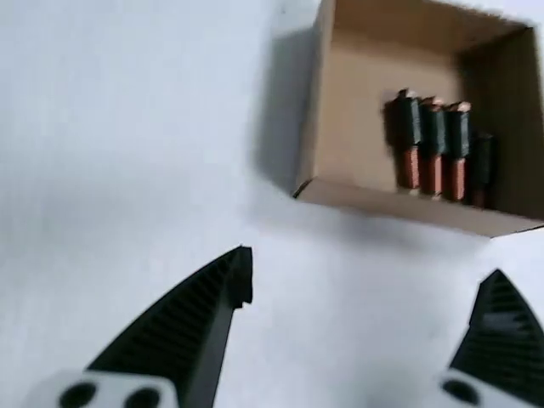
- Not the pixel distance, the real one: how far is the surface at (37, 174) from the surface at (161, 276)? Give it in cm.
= 9.2
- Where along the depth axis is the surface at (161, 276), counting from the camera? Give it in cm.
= 22.4
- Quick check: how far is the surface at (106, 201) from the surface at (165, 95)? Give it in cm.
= 7.6
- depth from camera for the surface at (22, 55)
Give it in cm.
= 23.7
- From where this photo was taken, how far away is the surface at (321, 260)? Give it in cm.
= 24.2
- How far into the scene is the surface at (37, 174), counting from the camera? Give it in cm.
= 22.4
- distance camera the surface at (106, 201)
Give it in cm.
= 22.7
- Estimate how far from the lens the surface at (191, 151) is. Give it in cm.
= 24.1
